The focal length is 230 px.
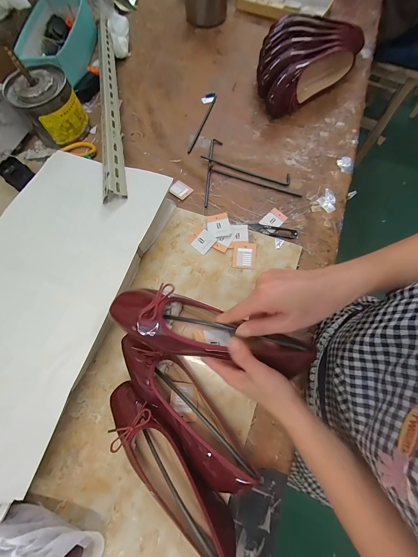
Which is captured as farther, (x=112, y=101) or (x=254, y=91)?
(x=254, y=91)

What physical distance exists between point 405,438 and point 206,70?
2.876 feet

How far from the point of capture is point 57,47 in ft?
2.019

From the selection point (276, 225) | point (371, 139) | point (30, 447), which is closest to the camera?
point (30, 447)

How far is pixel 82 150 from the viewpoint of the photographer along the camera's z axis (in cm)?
56.6

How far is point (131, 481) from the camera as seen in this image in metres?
0.349

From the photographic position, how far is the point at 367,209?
138.8cm

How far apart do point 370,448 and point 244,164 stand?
0.547 meters

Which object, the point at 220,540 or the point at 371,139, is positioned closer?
the point at 220,540

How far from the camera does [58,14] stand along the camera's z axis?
25.54 inches

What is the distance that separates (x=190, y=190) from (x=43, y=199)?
29.2 cm

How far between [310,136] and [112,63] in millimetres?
549

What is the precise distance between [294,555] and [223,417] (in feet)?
3.864

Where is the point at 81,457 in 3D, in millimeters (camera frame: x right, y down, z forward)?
(-198, 278, 363)

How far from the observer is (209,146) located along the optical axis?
0.574m

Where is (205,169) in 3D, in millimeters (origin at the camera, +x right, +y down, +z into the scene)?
(-8, -257, 548)

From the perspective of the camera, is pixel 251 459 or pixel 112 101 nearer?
pixel 251 459

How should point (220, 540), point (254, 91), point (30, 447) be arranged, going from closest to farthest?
point (220, 540) < point (30, 447) < point (254, 91)

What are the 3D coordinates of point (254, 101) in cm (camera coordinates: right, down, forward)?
(11.9, -46.6, 61.6)

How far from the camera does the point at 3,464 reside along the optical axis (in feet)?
1.059

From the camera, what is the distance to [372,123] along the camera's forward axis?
3.806ft

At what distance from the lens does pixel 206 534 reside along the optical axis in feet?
0.948

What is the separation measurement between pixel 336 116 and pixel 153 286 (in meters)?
0.620
